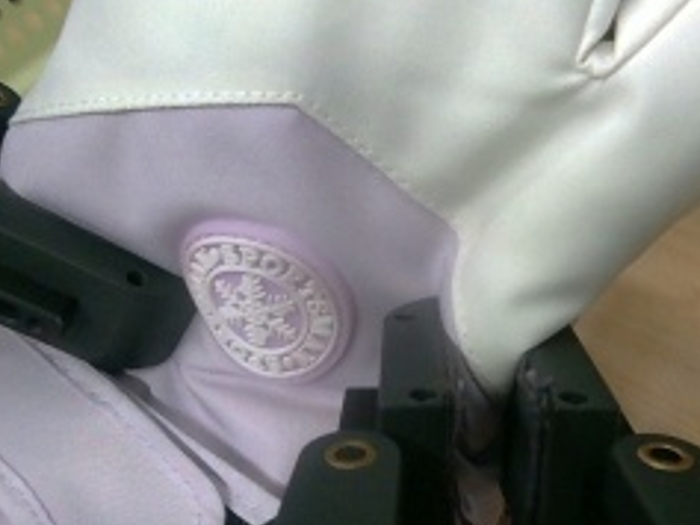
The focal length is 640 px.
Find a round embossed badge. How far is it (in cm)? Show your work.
Position in the image: (270, 296)
Edges: (185, 246), (339, 355)
Apparent size = √((339 − 185)² + (355 − 246)²) = 189 px
True size ≈ 2.6 cm
Distance from the camera = focal length × true size ÷ apparent size = 640 × 2.6 ÷ 189 = 8.8 cm
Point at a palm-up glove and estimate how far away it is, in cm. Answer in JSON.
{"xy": [361, 143], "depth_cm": 8.0}
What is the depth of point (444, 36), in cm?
7.7
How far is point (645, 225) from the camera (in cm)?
8.1
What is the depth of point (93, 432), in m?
0.089
